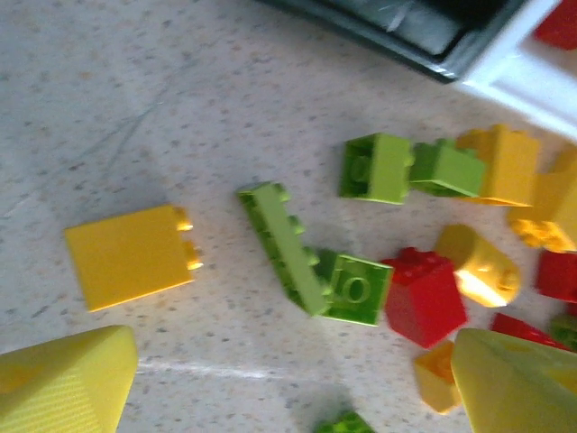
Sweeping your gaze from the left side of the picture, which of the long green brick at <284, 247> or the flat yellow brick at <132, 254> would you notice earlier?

The flat yellow brick

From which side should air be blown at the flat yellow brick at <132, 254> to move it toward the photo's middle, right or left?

Left

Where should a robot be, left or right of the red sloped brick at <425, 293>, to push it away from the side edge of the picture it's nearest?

Right

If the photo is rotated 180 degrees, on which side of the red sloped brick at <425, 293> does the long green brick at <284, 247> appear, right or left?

Right

